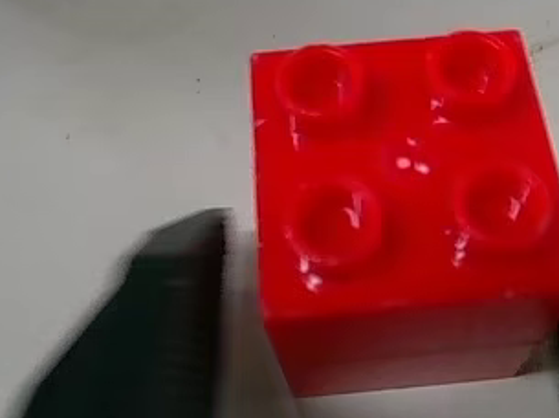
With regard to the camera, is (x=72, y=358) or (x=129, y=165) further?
(x=129, y=165)

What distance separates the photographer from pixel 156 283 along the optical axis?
0.263 ft

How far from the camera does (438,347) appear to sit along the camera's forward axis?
87mm

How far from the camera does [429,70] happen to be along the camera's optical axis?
82mm

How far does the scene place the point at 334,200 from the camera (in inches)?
3.06

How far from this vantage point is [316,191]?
78 millimetres

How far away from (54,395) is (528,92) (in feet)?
0.197

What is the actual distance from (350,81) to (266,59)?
13 millimetres

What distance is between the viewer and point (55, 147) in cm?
11.9

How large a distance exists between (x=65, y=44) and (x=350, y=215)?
75mm

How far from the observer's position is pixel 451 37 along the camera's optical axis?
87 mm

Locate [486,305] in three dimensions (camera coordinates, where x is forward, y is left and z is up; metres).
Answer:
(0.075, -0.021, -0.010)

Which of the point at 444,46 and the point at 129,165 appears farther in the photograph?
the point at 129,165

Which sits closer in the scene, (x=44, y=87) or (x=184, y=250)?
(x=184, y=250)

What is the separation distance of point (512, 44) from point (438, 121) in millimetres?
13

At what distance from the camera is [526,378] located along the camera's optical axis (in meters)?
0.097

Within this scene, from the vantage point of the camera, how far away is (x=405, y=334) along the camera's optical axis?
82mm

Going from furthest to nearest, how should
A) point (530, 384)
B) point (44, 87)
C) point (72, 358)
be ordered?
point (44, 87) > point (530, 384) > point (72, 358)

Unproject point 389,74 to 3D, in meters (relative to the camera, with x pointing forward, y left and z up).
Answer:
(0.084, -0.013, 0.016)

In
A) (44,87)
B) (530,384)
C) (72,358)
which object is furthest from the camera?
(44,87)

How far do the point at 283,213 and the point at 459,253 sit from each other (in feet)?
0.063

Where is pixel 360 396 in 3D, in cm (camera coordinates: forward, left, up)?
(9.8, -1.1, -2.5)

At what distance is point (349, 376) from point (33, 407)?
0.037 meters
